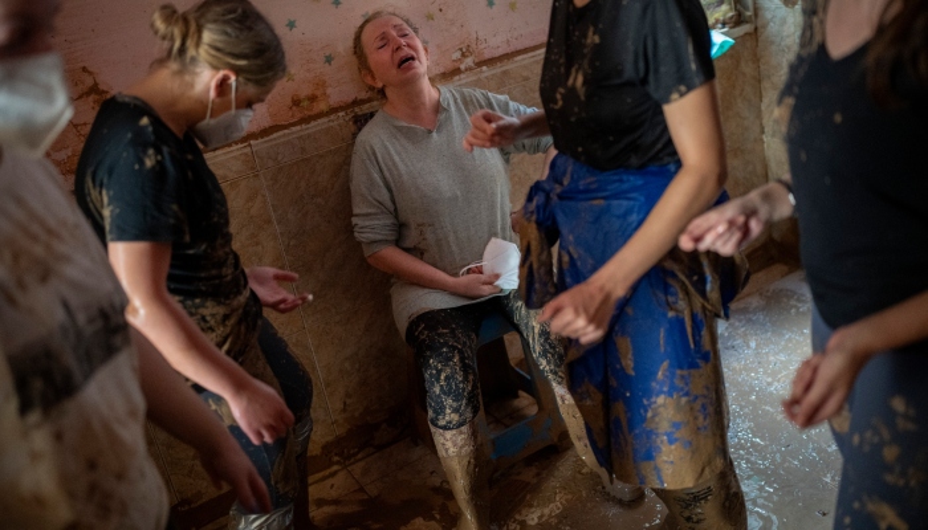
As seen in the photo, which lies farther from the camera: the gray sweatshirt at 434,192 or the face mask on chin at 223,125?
the gray sweatshirt
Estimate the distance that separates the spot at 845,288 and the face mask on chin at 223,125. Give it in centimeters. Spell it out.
one hundred eighteen centimetres
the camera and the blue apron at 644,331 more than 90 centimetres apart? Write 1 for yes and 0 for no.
1
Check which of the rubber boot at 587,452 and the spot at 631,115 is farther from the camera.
the rubber boot at 587,452
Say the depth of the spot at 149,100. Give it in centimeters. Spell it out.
two hundred three centimetres
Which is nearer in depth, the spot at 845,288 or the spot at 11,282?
the spot at 11,282
